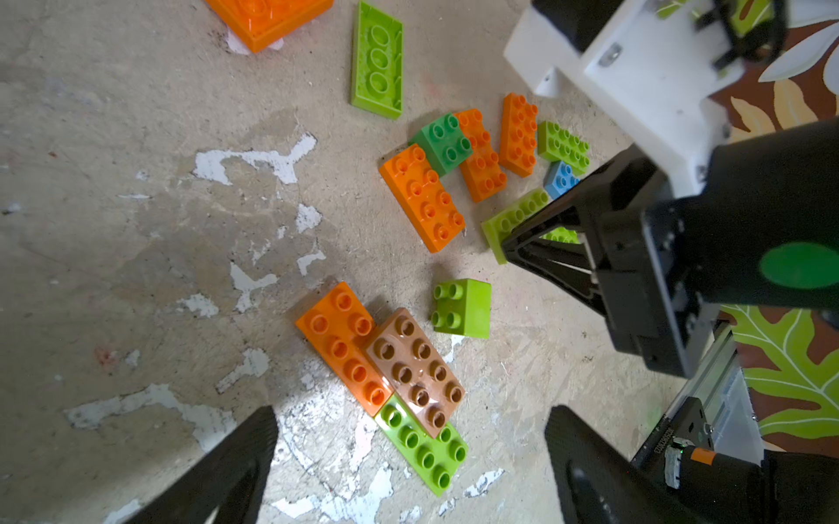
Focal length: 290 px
Q1. Can you tell me whether the lime base brick seen at (x=428, y=453) or the brown brick seen at (x=415, y=372) is farther from the gripper's fingertips?
A1. lime base brick

Q2. To put the orange base brick seen at (x=338, y=337) at the lime base brick seen at (x=428, y=453), which way in the frame must it move? Answer with up or down.
A2. down

Q3. Left or right in the image: which way should the small lime cube seen at (x=463, y=309) be moved to line up with the gripper?
A3. left

Q4. To back off from the orange base brick seen at (x=338, y=337), should the gripper slide right or left?
A4. right

Q5. To be placed on the lime base brick seen at (x=428, y=453), does the small lime cube seen at (x=463, y=309) have to go down or up in the frame?
A5. down

